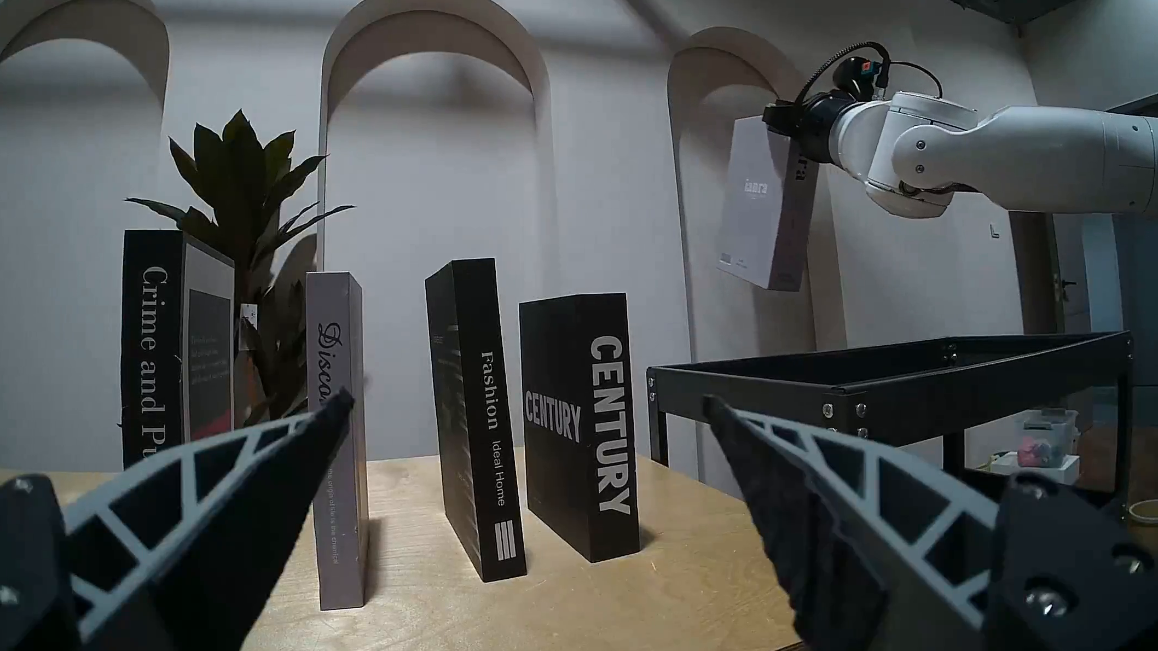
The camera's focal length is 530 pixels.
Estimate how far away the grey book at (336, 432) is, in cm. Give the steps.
Real span ~ 23.9 cm
Opposite edges: (332, 271), (342, 608)
Span in the image = sqrt((342 - 332)**2 + (608 - 271)**2) = 337 px
Distance = focal length * real span / span in the image = 530 * 23.9 / 337 = 37.6 cm
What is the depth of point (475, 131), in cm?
202.0
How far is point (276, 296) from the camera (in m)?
1.552
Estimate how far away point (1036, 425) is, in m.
1.597
